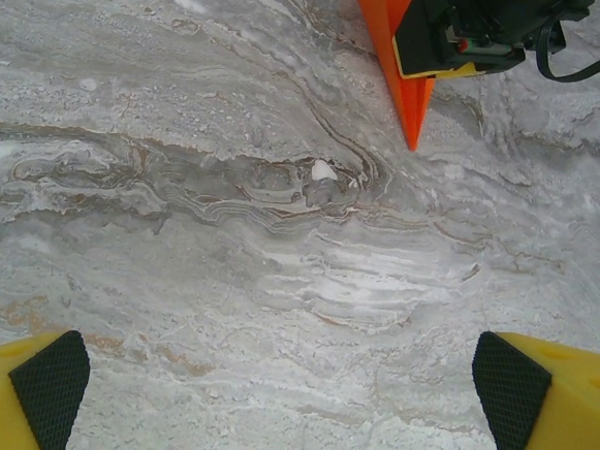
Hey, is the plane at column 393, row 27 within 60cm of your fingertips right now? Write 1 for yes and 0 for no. 1
